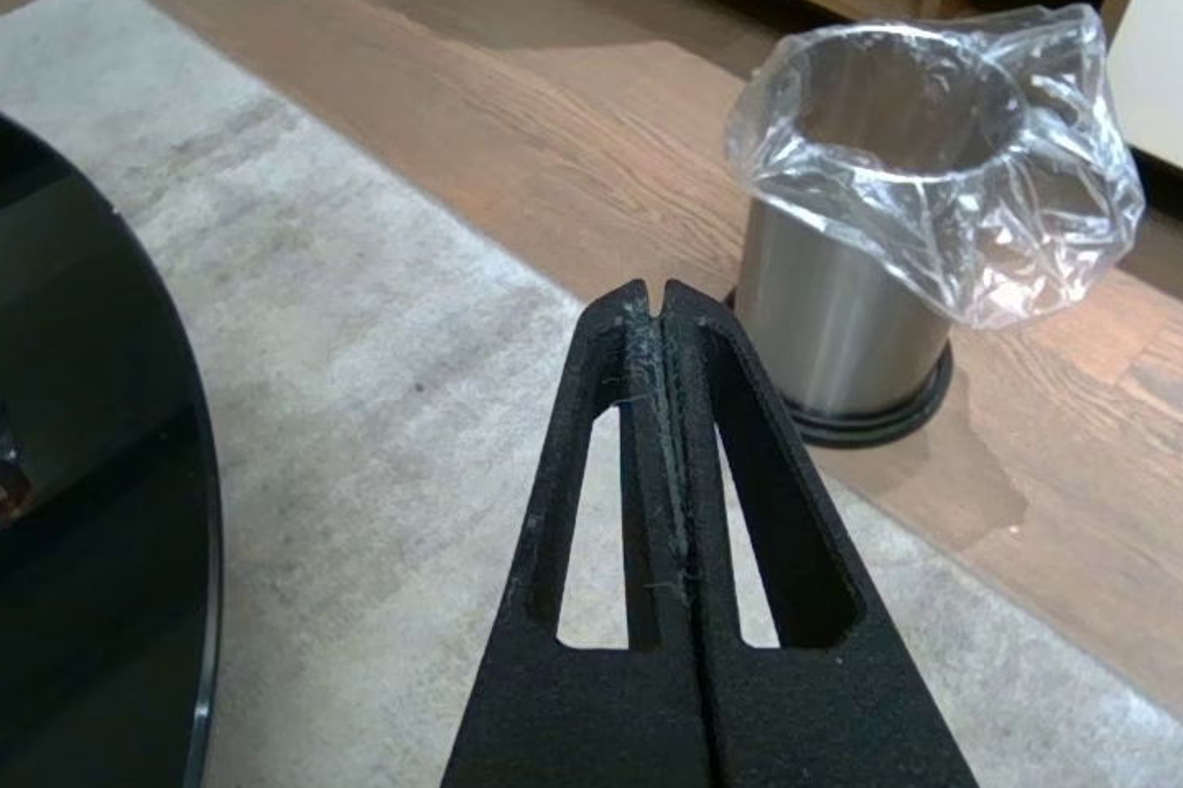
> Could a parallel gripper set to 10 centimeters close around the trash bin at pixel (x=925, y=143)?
Nope
